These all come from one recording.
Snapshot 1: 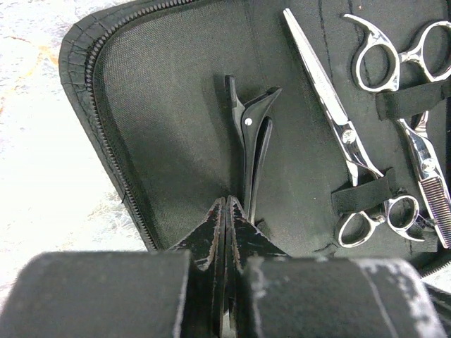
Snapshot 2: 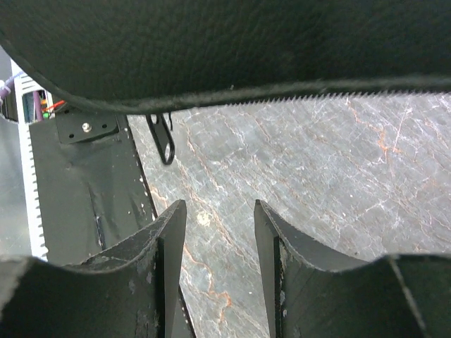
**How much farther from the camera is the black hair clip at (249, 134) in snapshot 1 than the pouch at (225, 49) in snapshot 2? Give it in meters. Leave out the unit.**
0.074

